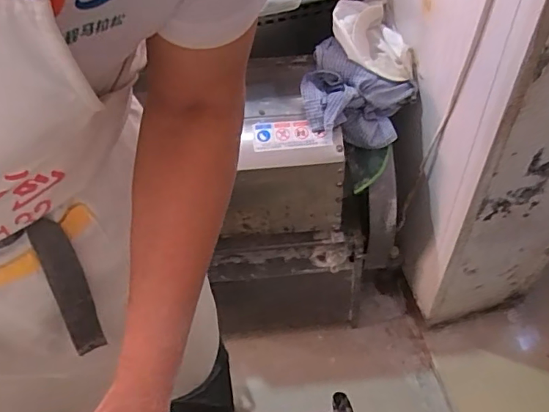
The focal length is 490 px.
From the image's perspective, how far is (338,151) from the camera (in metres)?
0.93

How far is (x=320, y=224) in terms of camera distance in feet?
3.57

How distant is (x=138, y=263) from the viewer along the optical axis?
42.1cm

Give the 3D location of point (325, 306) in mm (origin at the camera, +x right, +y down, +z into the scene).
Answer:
(133, 263, 1284)

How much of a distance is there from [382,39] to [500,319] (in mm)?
813

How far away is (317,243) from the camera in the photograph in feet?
3.98

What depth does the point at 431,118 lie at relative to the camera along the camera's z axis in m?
0.95

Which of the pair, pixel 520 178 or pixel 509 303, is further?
pixel 509 303

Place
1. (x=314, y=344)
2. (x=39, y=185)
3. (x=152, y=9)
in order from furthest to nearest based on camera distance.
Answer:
(x=314, y=344) → (x=39, y=185) → (x=152, y=9)

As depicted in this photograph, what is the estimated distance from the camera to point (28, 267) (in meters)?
0.44

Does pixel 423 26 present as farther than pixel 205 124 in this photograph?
Yes

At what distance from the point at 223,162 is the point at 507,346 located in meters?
1.14

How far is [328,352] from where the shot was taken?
1.37m

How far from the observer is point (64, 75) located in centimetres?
24.4

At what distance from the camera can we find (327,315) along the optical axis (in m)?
1.31

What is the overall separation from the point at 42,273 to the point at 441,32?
71.3 centimetres

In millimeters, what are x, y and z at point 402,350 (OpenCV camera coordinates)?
(355, 399, 1347)

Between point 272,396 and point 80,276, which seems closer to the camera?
point 80,276

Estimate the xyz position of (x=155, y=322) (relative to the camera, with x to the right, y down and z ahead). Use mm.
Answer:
(-94, 92, 397)

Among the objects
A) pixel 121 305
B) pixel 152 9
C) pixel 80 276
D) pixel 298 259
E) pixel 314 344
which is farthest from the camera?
pixel 314 344

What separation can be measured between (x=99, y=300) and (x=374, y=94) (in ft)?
2.09

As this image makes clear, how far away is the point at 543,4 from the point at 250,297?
0.91 meters

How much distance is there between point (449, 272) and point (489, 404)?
0.40 m
